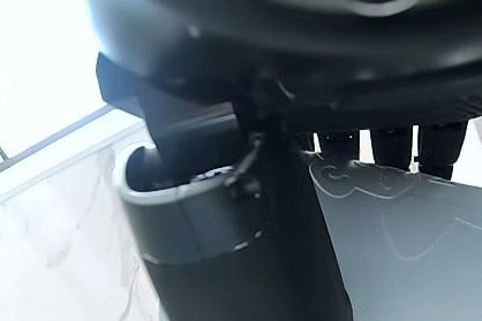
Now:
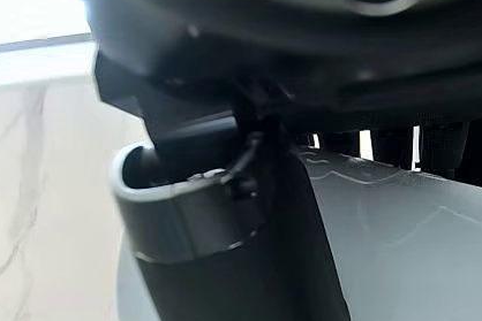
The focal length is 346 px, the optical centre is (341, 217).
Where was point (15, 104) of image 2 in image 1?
[95, 172]
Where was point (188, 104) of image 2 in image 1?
on the gripper
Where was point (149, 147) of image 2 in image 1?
on the gripper
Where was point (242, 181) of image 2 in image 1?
on the gripper
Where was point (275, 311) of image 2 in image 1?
on the gripper
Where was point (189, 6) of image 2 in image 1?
on the gripper
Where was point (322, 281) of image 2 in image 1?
on the gripper
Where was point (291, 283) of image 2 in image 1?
on the gripper
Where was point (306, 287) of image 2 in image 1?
on the gripper
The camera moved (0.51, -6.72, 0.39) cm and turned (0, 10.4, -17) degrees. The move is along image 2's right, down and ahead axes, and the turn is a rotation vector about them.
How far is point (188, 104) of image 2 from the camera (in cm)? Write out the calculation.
Same point in image 1: it moves with the camera, so can't triangulate
Depth by eye ≈ 5.5 cm
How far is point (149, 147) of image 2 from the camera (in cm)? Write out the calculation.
Same point in image 1: it moves with the camera, so can't triangulate
Depth by eye ≈ 6.0 cm
